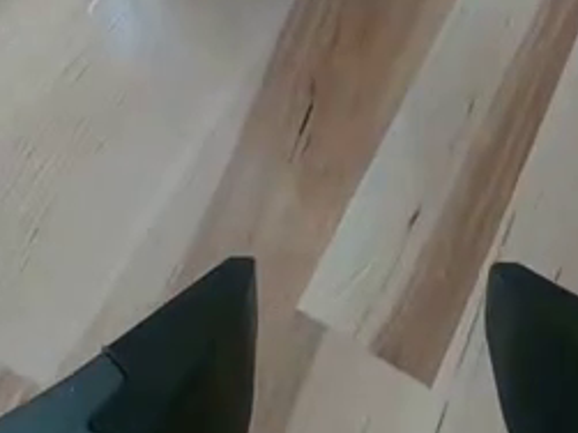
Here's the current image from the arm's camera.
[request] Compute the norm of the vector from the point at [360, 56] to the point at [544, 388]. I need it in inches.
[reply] approx. 6.1 inches
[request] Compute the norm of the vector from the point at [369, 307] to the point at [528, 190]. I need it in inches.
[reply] approx. 2.6 inches
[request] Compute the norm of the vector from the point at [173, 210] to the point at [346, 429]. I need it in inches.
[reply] approx. 2.8 inches
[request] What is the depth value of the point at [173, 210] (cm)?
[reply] approx. 19.8 centimeters
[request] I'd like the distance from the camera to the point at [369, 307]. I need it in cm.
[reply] approx. 20.5 centimeters
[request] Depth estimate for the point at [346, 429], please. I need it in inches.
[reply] approx. 7.7 inches
